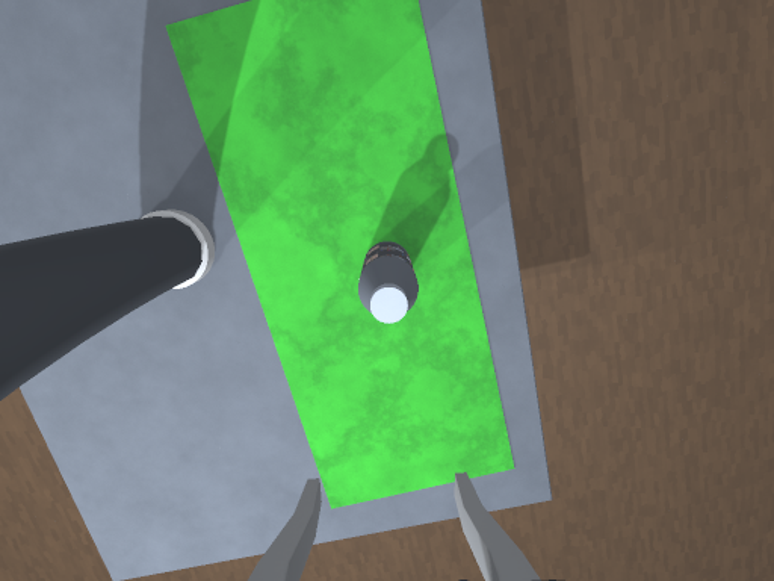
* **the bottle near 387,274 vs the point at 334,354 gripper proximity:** bottle near 387,274
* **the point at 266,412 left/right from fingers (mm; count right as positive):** -150
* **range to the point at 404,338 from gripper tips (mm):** 364
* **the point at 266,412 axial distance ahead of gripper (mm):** 360
